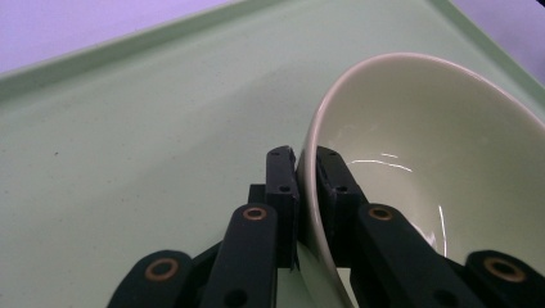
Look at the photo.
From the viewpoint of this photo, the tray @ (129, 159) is 0.122 m away.
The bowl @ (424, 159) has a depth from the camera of 0.151 m.
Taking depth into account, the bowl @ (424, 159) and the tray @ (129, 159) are 0.149 m apart.
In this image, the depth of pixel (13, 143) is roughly 0.111 m.
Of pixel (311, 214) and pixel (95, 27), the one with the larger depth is pixel (95, 27).
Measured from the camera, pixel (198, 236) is 0.118 m away.
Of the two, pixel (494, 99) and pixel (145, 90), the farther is pixel (145, 90).
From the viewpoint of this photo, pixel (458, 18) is 0.254 m away.
